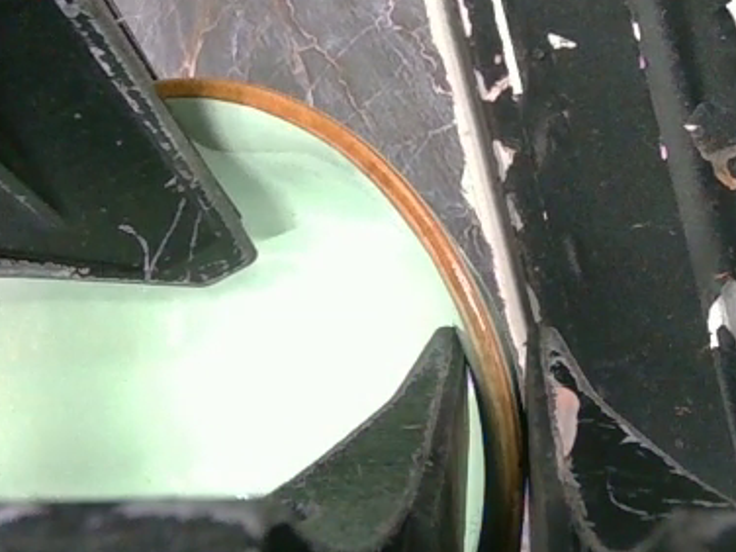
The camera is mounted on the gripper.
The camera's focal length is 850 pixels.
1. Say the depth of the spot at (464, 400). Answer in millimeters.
121 mm
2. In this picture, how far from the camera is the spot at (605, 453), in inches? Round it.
3 in
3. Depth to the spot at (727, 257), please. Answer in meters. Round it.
0.16 m
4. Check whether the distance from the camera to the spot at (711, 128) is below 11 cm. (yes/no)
No
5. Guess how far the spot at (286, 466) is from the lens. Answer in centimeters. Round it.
18 cm
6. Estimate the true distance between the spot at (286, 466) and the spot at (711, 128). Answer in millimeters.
110 mm
